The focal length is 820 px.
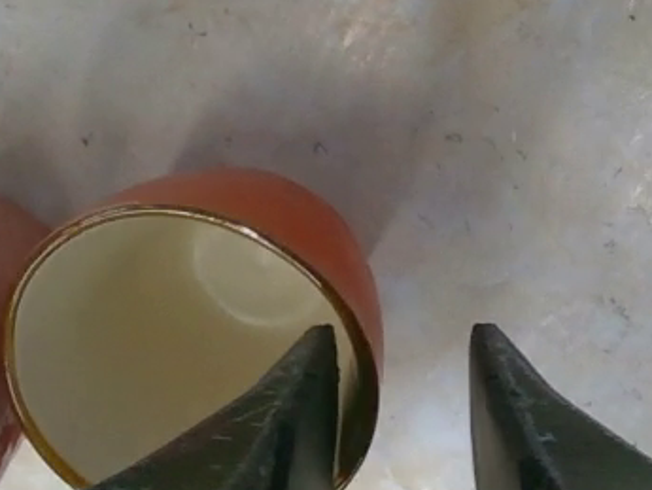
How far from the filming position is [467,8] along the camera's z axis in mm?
159

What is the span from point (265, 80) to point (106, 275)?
0.168 feet

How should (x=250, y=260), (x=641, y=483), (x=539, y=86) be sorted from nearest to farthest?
(x=641, y=483), (x=539, y=86), (x=250, y=260)

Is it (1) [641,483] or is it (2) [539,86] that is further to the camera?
(2) [539,86]

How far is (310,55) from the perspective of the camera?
0.169 m

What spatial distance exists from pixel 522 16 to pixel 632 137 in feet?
0.110

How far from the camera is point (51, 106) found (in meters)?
0.187

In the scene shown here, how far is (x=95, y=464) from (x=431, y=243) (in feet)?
0.263

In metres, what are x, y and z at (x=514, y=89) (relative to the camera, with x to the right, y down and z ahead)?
(0.039, -0.032, 0.163)

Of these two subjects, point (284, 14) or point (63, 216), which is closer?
point (284, 14)

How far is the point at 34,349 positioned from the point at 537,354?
0.105 m

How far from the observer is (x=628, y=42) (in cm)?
15.4

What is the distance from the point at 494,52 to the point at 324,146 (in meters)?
0.041

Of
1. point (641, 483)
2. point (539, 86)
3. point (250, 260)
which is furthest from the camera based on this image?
point (250, 260)

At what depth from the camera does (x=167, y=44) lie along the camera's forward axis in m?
0.175

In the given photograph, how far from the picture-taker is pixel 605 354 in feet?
0.594

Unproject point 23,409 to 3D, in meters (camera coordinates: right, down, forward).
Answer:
(-0.051, 0.028, 0.147)

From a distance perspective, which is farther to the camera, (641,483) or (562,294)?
(562,294)

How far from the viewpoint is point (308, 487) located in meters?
0.102

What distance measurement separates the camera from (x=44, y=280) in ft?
0.465

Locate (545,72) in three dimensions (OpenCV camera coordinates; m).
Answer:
(0.044, -0.035, 0.160)

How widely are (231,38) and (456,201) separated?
5.8cm

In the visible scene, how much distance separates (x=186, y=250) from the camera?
0.180 metres
